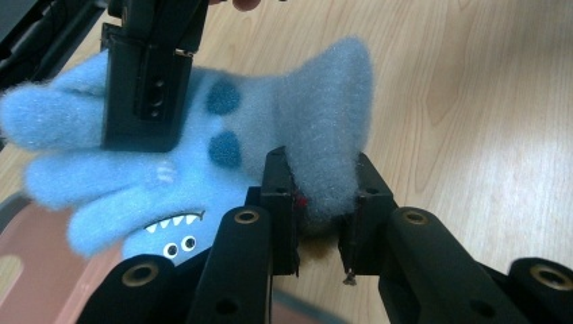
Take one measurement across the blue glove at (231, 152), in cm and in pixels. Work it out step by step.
Actual size ≈ 10.8 cm
Edge pixels: (30, 165), (363, 145)
Size in the image = sqrt((363 - 30)^2 + (165 - 145)^2) = 334 px
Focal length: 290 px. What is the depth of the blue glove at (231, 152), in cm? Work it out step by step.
Depth = focal length * actual size / size in the image = 290 * 10.8 / 334 = 9.4 cm
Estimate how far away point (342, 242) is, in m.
0.09
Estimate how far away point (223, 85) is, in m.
0.10
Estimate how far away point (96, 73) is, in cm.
10.3
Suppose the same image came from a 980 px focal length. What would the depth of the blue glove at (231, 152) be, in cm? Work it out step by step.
Depth = focal length * actual size / size in the image = 980 * 10.8 / 334 = 31.7 cm
